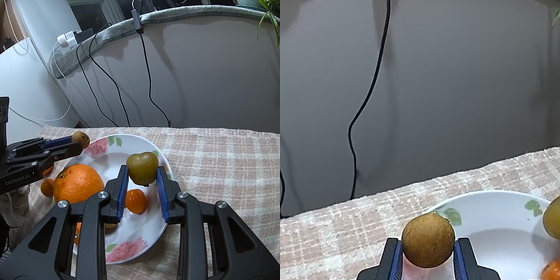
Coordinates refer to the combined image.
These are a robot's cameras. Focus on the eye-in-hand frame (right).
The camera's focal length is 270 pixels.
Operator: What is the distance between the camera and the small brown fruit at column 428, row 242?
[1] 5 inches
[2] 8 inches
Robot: [1]
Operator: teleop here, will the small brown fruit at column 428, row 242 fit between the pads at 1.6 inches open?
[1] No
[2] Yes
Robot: [2]
